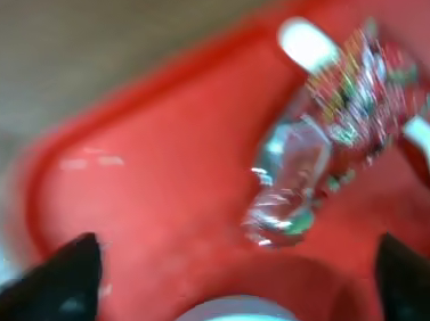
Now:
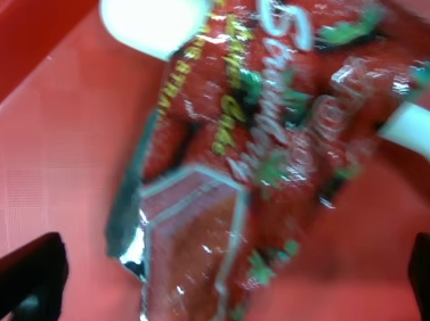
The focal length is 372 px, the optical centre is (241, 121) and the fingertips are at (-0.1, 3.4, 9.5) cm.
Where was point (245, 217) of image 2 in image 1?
[328, 157]
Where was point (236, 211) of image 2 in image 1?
[323, 152]
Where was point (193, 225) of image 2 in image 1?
[302, 154]
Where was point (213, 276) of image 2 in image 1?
[304, 185]
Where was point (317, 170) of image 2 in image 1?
[370, 139]
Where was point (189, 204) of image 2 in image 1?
[304, 142]
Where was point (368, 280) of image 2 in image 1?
[377, 214]
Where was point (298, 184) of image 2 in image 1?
[358, 145]
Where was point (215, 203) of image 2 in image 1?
[316, 145]
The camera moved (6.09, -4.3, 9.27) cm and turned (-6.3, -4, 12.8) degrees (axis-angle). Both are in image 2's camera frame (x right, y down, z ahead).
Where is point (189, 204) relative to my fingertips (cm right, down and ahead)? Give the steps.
Match in image 1: (304, 142)
Lens distortion: small
With the camera's turn undone = (304, 142) rotated by (6.3, 4, -12.8) degrees = (330, 84)
Shift in x = 330 - 189 = 141 px
Pixels from centre = 330 - 241 = 89 px
Depth = (focal length · move right - pixels from centre · move ahead) / shift = (372 · 6.09 - 89 · 9.27) / 141 = (2265.48 - 825.03) / 141 = 1440.45 / 141 = 10.2 cm
Right of the camera = (x - centre x) · depth / focal length = (189 - 241) · 10.2 / 372 = -1.4 cm
Down from the camera = (y - centre y) · depth / focal length = (204 - 121) · 10.2 / 372 = 2.3 cm
Offset = (right, down, depth) - fingertips = (-1.4, 2.3, 10.2) - (-0.1, 3.4, 9.5) = (-1.3, -1.1, 0.7) cm
Between the fingers? maybe
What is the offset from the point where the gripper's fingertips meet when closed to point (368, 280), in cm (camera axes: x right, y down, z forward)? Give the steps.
Match in image 1: (377, 214)
Lens distortion: small
With the camera's turn undone = (377, 214) rotated by (6.3, 4, -12.8) degrees = (418, 138)
Shift in y = 138 - 280 = -142 px
Pixels from centre = 138 - 121 = 17 px
Depth = (focal length · move down - pixels from centre · move ahead) / shift = (372 · (-4.3) - 17 · 9.27) / (-142) = (-1599.6 - 157.59) / (-142) = -1757.19 / (-142) = 12.4 cm
Right of the camera = (x - centre x) · depth / focal length = (368 - 241) · 12.4 / 372 = 4.2 cm
Down from the camera = (y - centre y) · depth / focal length = (280 - 121) · 12.4 / 372 = 5.3 cm
Offset = (right, down, depth) - fingertips = (4.2, 5.3, 12.4) - (-0.1, 3.4, 9.5) = (4.3, 1.9, 2.9) cm
Between the fingers? no
